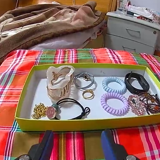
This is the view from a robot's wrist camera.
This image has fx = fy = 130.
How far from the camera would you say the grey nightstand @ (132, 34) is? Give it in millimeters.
Roughly 849 mm from the viewpoint.
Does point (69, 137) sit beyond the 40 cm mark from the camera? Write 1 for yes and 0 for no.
0
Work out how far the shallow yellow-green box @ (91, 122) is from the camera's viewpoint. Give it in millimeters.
The shallow yellow-green box @ (91, 122) sits about 174 mm away.
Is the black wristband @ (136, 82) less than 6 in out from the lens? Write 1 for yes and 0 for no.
0
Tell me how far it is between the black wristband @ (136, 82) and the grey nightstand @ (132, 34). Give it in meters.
They're about 0.691 m apart.
